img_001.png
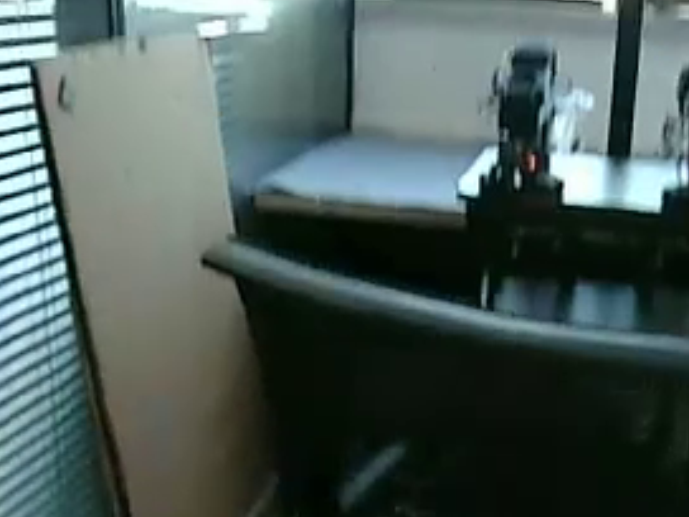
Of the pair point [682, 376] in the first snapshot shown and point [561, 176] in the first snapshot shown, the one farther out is point [561, 176] in the first snapshot shown.
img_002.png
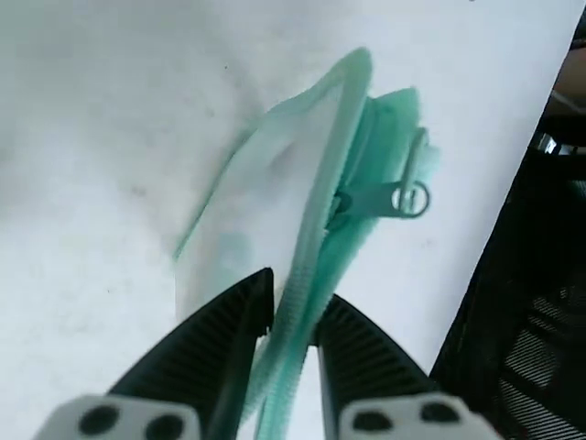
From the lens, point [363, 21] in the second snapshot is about 0.33 m away.
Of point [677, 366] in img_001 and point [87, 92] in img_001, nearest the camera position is point [677, 366] in img_001.
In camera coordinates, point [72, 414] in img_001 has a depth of 1.44 m.
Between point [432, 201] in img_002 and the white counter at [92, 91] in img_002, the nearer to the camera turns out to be the white counter at [92, 91] in img_002.
